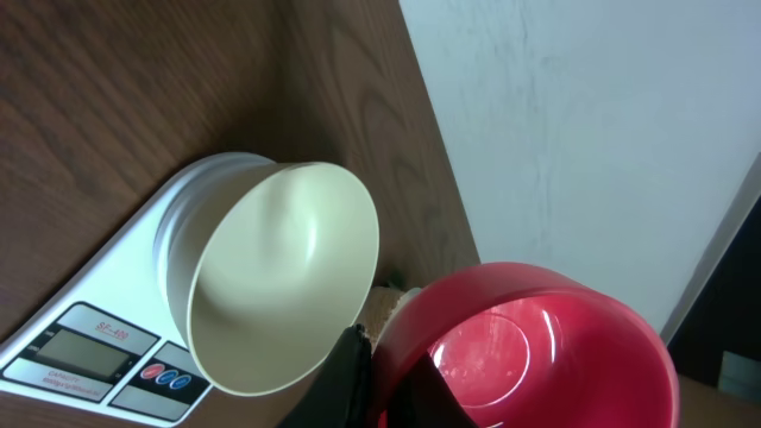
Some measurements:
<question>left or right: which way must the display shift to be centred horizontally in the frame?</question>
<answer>Right.</answer>
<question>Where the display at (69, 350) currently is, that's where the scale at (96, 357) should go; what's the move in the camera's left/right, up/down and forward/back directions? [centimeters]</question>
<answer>Left: 0.7cm; up: 1.0cm; back: 1.4cm.</answer>
